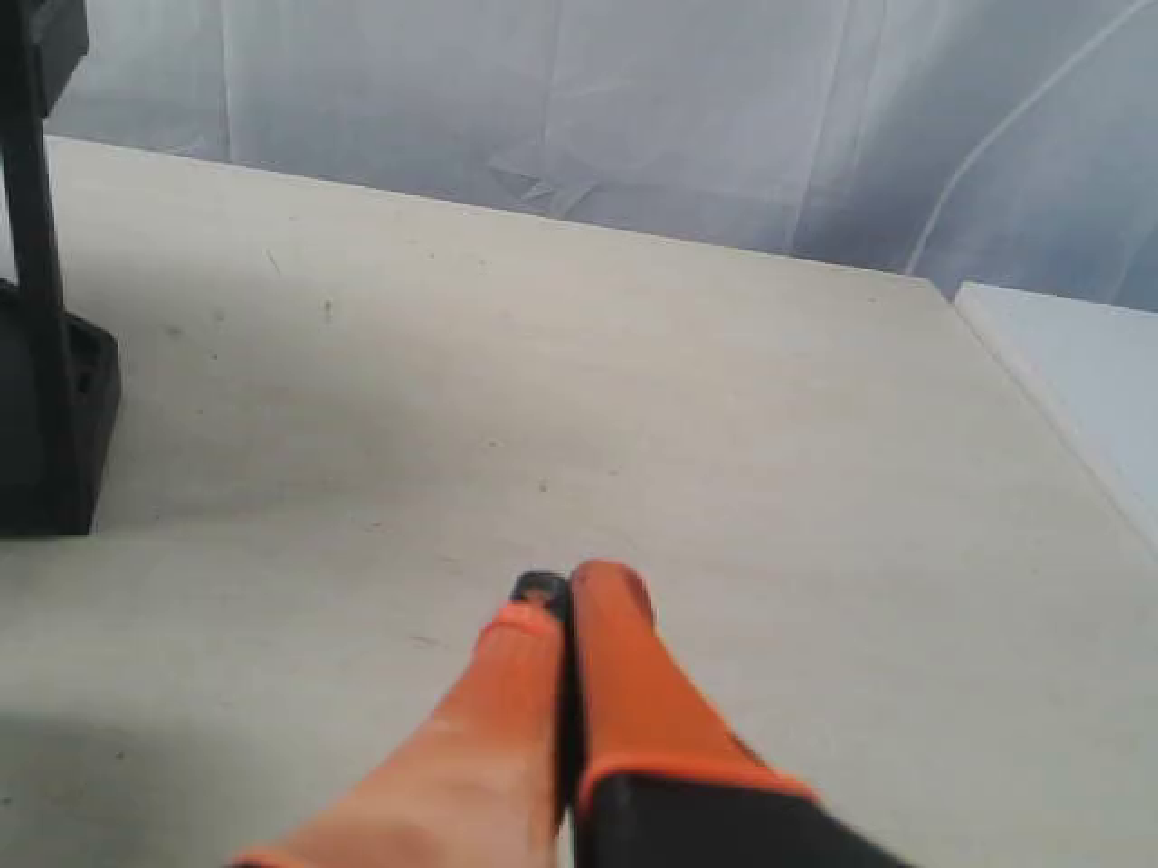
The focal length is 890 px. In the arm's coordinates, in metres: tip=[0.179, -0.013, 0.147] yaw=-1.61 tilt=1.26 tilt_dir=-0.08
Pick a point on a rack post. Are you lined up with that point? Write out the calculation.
Rack post: at (37, 272)
Where the gripper would land if it went straight down: below the image
Offset right in the image ≈ -0.157 m
Offset up in the image ≈ 0.169 m
Image right, in the arm's axes = (cos(yaw), sin(yaw)) = (cos(-1.61), sin(-1.61)) = (-0.039, -0.999)
Image up, in the arm's axes = (-sin(yaw), cos(yaw)) = (0.999, -0.039)
Move = offset right × image right + offset up × image up = -0.157 × (-0.039, -0.999) + 0.169 × (0.999, -0.039) = (0.175, 0.150) m
New position = tip + move = (0.179, -0.013) + (0.175, 0.150) = (0.354, 0.137) m
Distance to move = √(0.175² + 0.150²) = 0.230 m
Lined up (within 0.02 m)? 0.230 ≥ 0.02, so no
